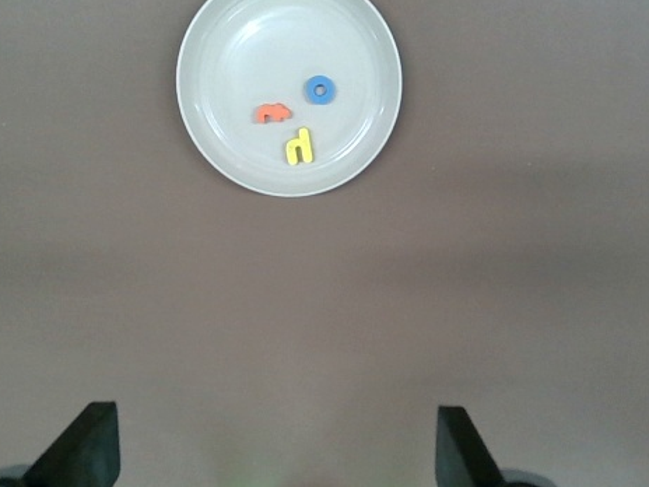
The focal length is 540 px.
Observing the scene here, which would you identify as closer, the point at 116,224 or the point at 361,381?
the point at 116,224

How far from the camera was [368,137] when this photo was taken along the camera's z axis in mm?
497

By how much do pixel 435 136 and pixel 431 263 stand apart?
0.430ft

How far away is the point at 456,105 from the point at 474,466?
431 millimetres

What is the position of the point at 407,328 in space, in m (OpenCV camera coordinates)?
(0.089, 0.090, 0.585)

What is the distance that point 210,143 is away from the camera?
1.610ft

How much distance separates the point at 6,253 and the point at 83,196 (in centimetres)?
10.6

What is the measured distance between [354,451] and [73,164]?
1.449 ft

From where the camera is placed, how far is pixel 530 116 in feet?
1.660

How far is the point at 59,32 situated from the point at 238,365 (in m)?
0.375

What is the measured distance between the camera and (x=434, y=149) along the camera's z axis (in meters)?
0.516

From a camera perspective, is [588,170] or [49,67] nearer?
[49,67]

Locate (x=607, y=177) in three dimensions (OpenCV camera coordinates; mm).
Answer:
(278, -65, 529)

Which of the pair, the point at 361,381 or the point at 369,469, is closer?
the point at 361,381

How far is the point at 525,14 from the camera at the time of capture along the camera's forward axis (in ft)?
1.553

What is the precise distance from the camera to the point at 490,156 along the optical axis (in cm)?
51.9

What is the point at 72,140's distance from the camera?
506 mm

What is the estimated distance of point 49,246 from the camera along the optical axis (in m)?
0.545

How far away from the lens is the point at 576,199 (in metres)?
0.536

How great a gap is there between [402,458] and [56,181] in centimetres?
48.8

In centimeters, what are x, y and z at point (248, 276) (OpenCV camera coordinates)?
(-7.9, 3.3, 56.1)

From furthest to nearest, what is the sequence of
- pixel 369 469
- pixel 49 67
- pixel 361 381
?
pixel 369 469 > pixel 361 381 > pixel 49 67

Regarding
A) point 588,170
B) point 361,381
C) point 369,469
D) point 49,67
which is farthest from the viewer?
point 369,469
